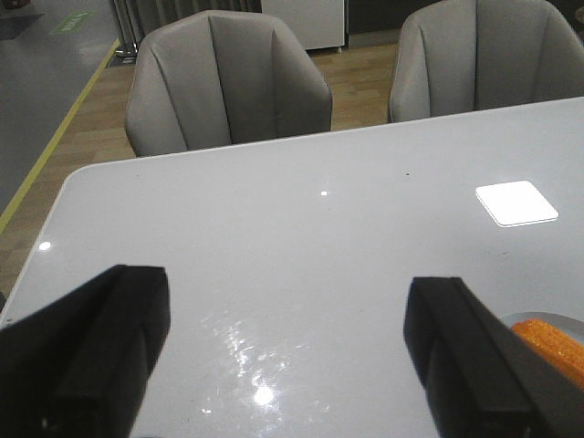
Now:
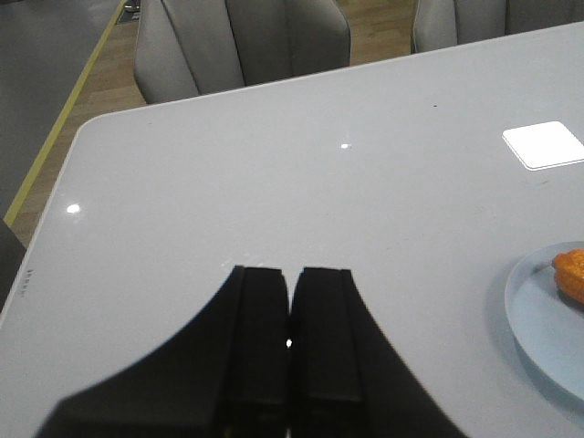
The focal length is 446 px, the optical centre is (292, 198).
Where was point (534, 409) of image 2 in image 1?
out of view
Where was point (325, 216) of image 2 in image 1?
[302, 276]
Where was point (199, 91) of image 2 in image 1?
[186, 144]
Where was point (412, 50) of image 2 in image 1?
[389, 118]
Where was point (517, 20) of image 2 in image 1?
[485, 95]
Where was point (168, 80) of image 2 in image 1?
[157, 133]
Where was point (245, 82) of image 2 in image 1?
[231, 137]
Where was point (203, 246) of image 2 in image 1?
[184, 302]
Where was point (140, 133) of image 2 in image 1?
[127, 185]
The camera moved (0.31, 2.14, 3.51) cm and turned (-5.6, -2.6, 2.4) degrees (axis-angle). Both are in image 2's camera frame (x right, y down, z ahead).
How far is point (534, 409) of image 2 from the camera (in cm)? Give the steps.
In image 1: out of view, so can't triangulate
Depth ≈ 37.9 cm
